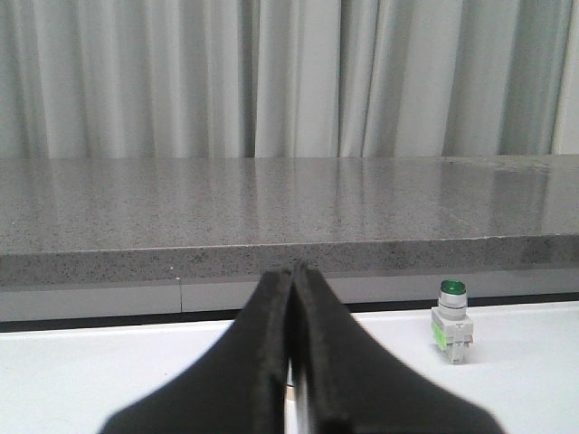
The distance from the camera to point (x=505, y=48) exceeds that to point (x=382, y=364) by 1071 millimeters.
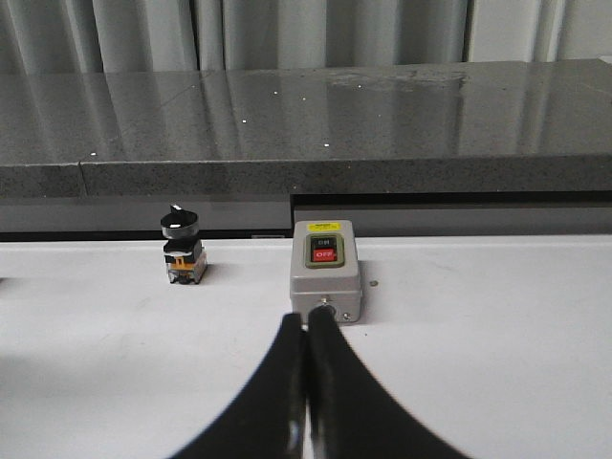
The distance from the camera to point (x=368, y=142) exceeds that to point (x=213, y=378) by 188 millimeters.
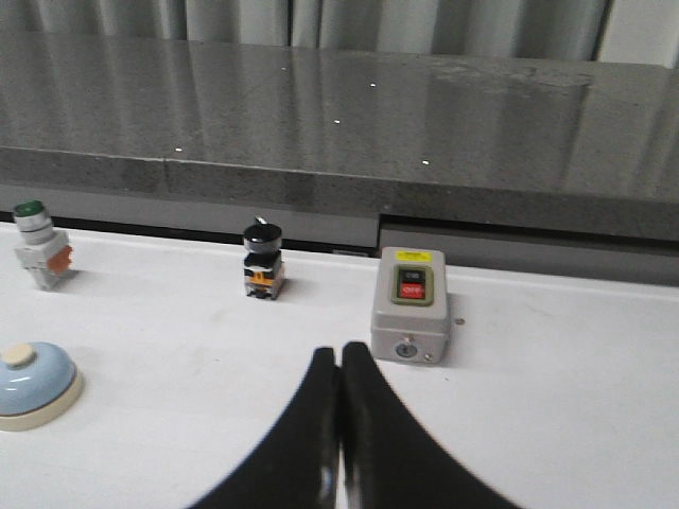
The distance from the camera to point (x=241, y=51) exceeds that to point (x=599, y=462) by 647 millimeters.
